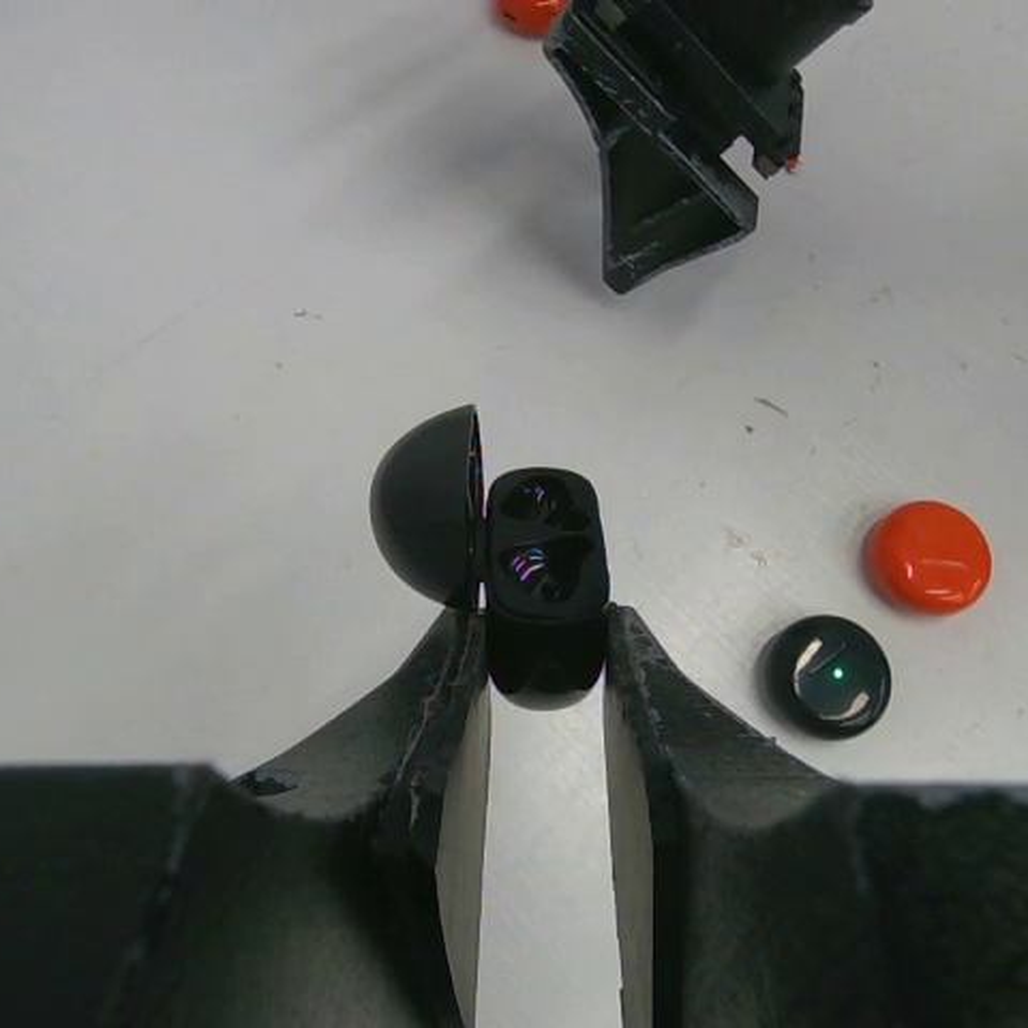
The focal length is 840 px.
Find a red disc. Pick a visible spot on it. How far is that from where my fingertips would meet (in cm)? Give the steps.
Where the fingertips would meet: at (549, 624), depth ≈ 14.9 cm
Red disc: at (926, 551), depth ≈ 34.1 cm
Forward = object depth - fingertip depth = 34.1 - 14.9 = 19.2 cm
Right of the fingertips ≈ 15.4 cm
Down from the fingertips ≈ -0.6 cm
Total distance = √(forward² + right² + down²) = √(19.2² + 15.4² + (-0.6)²) = 24.6 cm
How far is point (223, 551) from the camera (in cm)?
34.1
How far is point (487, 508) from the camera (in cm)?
14.6
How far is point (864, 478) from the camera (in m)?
0.371
